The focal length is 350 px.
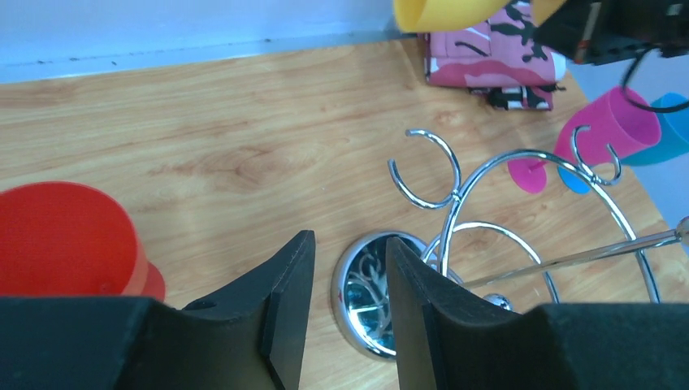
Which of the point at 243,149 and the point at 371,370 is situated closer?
the point at 371,370

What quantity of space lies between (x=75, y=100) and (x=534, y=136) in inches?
25.24

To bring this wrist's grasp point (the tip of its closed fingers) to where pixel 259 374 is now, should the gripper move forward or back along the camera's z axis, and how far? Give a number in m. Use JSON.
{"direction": "back", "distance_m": 0.084}

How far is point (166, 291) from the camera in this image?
333 mm

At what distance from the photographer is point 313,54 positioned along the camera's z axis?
1.617ft

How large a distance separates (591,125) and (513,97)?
0.585 ft

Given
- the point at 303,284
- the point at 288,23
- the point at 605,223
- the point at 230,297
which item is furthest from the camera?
the point at 605,223

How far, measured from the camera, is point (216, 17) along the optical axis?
0.426 m

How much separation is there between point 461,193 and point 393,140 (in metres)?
0.306

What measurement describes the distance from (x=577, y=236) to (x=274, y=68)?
0.516m

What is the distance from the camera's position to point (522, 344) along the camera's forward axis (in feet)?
0.124

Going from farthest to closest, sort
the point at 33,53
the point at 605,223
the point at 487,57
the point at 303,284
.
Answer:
1. the point at 605,223
2. the point at 487,57
3. the point at 33,53
4. the point at 303,284

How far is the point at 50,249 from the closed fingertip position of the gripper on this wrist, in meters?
0.200

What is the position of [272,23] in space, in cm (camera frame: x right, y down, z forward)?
(-10.6, -23.7, 47.4)

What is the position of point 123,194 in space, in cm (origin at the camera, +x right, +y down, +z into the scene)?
(-22.8, -0.4, 35.0)

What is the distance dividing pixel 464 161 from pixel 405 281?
0.456m

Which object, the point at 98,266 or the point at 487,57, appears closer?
the point at 98,266

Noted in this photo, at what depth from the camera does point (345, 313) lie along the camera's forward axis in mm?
366

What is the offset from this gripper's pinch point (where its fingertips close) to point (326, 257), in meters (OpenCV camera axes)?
(-0.027, 0.049, 0.248)

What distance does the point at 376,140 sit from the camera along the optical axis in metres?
0.478

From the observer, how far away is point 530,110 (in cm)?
61.0

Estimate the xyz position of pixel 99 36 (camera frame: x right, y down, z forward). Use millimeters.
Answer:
(-279, -179, 384)

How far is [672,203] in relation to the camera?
0.674 m

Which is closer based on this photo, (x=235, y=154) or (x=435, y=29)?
(x=435, y=29)

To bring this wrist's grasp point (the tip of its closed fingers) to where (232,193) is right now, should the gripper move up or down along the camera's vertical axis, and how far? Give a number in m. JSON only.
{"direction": "up", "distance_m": 0.024}

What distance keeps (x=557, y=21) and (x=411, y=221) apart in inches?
10.32

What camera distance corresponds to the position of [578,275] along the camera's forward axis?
514mm
